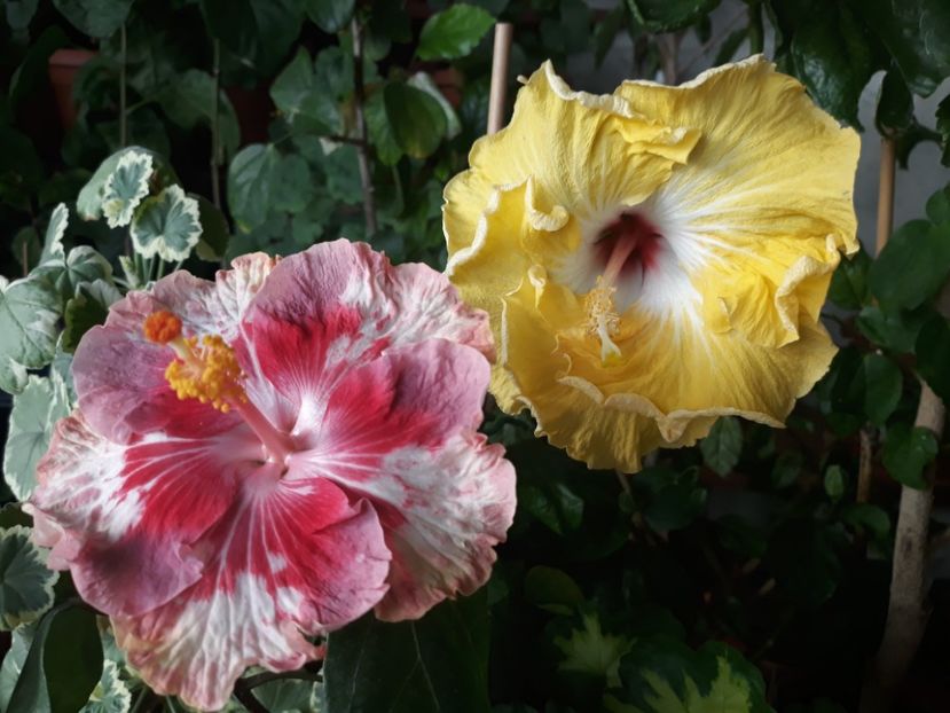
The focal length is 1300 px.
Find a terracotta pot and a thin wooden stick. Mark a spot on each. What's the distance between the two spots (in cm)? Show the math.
Terracotta pot: pixel (67, 80), depth ~ 87.6 cm
Thin wooden stick: pixel (886, 193), depth ~ 62.7 cm
Gap across the image ~ 48.4 cm
Depth gap = 87.6 - 62.7 = 24.9 cm
Distance = sqrt(gap across the image**2 + depth gap**2) = sqrt(48.4**2 + 24.9**2) = 54.4 cm
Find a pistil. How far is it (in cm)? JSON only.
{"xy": [212, 378], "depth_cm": 43.6}
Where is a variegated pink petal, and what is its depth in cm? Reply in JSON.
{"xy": [419, 467], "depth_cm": 42.2}
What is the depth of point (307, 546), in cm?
41.8
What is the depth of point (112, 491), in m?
0.433
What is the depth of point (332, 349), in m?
0.447
